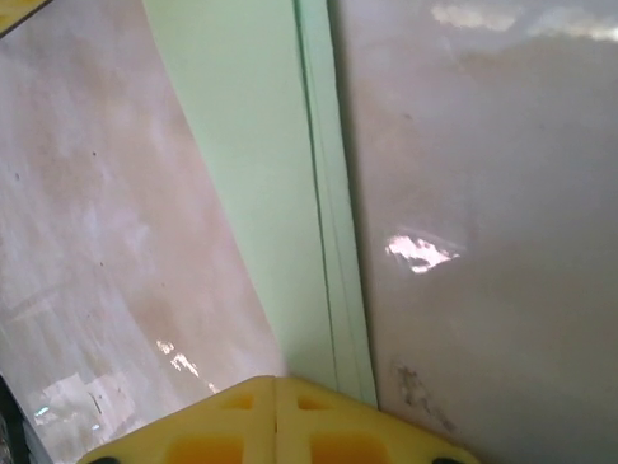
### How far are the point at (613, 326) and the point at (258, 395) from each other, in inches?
2.1 in

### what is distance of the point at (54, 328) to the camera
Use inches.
7.9 in

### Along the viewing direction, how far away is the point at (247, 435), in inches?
2.7 in

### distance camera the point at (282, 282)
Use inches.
3.4 in

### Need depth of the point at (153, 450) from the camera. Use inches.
2.6 in

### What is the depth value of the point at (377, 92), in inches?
2.5 in

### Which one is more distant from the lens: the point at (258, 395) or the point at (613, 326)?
The point at (258, 395)

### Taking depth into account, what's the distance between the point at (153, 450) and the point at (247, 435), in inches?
0.5 in

